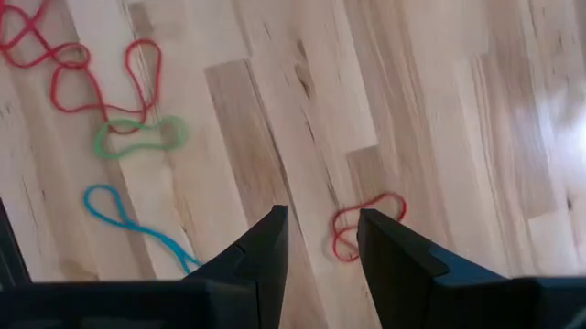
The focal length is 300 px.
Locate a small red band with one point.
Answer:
(387, 194)

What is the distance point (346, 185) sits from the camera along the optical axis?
26.7 centimetres

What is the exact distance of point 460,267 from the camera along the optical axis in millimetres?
62

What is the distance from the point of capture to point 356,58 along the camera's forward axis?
0.261 meters

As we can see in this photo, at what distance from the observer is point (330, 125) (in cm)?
26.2

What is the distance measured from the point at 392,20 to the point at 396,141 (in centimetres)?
10.8

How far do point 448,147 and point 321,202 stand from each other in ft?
0.424

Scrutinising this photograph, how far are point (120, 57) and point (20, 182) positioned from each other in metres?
0.127

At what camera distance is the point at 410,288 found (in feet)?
0.218

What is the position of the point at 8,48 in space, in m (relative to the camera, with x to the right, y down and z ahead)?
(-0.224, -0.090, 0.228)

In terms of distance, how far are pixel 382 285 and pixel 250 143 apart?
191mm

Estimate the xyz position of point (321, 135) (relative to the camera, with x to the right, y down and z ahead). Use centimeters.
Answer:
(2.0, -2.6, 26.2)

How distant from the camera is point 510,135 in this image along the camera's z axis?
11.16 inches

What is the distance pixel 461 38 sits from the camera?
272mm

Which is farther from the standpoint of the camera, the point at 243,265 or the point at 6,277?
the point at 6,277

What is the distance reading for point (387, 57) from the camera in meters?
0.265

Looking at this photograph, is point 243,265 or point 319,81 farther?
point 319,81

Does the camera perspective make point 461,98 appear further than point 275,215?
Yes
